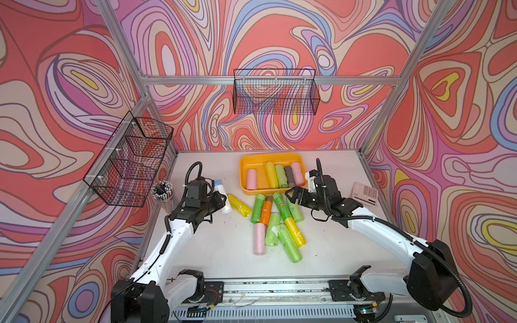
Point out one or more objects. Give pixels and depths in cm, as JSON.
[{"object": "large green trash bag roll", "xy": [292, 250], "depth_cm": 81.4}, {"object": "green roll beside orange", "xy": [258, 206], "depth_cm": 94.8}, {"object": "pink trash bag roll", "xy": [259, 229], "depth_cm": 86.8}, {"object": "orange trash bag roll", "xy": [264, 218], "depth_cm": 91.9}]
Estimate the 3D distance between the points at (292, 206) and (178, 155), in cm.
76.2
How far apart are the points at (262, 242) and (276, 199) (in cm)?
22.0
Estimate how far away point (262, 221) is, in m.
0.904
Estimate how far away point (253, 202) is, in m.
0.994
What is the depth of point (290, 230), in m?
0.873
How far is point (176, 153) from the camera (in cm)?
123.4
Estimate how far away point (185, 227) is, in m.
0.532
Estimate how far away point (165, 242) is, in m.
0.478
